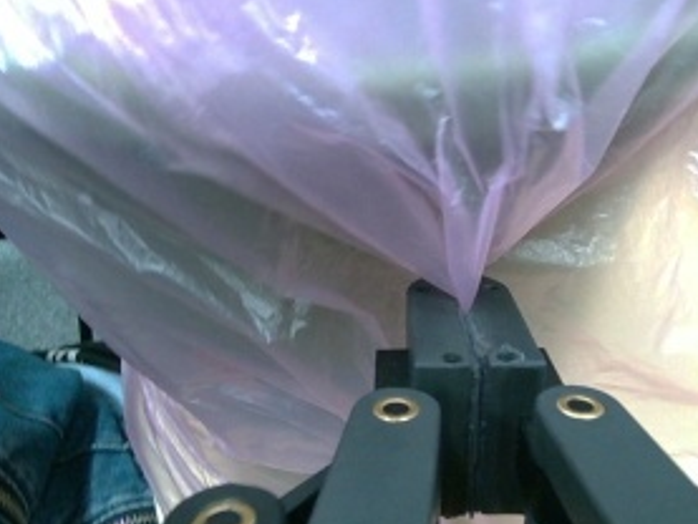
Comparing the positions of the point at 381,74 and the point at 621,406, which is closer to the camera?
the point at 621,406

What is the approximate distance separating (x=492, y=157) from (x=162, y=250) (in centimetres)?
8.4

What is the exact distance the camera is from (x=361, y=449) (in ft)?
0.21

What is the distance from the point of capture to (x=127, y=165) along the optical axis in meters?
0.12

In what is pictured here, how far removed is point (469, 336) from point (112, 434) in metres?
0.27

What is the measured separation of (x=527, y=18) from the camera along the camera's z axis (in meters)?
0.09

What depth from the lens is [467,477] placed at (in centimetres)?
8.1

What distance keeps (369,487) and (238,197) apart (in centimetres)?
7.5

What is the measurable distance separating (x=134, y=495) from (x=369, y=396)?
24.5cm

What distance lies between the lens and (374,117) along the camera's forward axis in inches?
3.71

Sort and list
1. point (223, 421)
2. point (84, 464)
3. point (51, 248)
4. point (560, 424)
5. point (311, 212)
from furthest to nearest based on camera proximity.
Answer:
1. point (84, 464)
2. point (223, 421)
3. point (51, 248)
4. point (311, 212)
5. point (560, 424)

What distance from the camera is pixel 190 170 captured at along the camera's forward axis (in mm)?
113

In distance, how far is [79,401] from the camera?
0.31 meters

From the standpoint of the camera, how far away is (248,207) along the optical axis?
0.396 ft

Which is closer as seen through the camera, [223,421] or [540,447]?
[540,447]

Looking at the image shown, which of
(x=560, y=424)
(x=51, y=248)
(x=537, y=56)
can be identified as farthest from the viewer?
(x=51, y=248)

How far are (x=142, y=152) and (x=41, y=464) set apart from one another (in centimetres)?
20.5

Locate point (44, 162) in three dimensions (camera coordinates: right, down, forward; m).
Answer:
(-0.063, -0.021, 0.121)

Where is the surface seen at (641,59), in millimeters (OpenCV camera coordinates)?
(53, -37, 95)

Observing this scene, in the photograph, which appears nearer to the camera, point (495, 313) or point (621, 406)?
point (621, 406)

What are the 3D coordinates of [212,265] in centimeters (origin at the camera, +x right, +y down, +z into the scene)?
(-3.4, 0.1, 14.3)

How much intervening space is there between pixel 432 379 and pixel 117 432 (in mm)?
276

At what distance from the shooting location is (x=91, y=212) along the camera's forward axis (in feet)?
0.43
